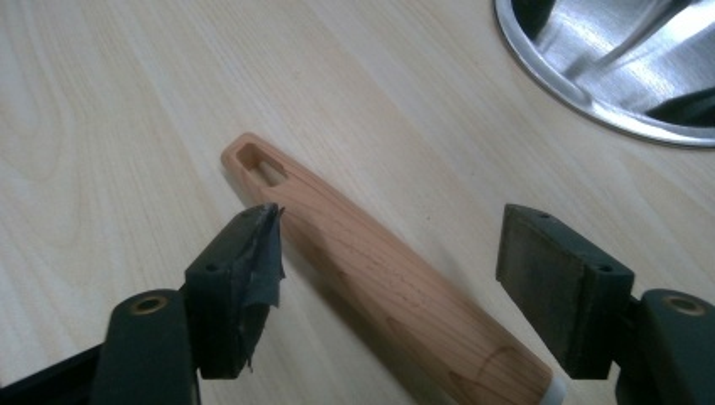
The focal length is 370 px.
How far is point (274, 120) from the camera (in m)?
0.147
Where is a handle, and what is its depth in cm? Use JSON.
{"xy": [478, 361], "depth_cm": 9.0}
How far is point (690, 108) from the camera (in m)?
0.154
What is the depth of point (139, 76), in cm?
15.4
